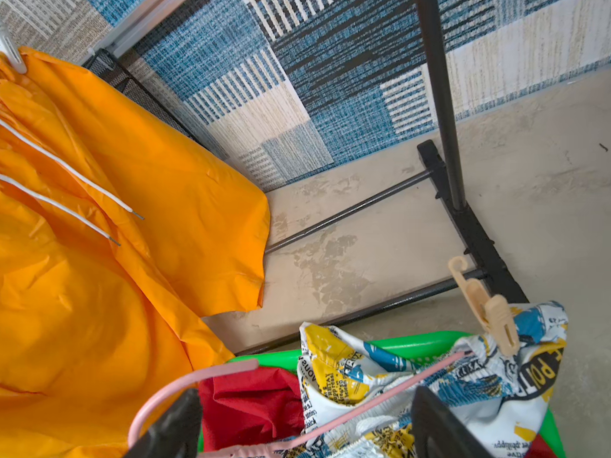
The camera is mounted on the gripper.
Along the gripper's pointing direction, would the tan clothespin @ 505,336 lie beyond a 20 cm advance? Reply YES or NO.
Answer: NO
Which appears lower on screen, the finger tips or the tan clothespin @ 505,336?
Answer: the finger tips
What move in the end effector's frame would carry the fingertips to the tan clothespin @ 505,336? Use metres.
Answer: right: 0.140 m / down: 0.060 m / forward: 0.095 m
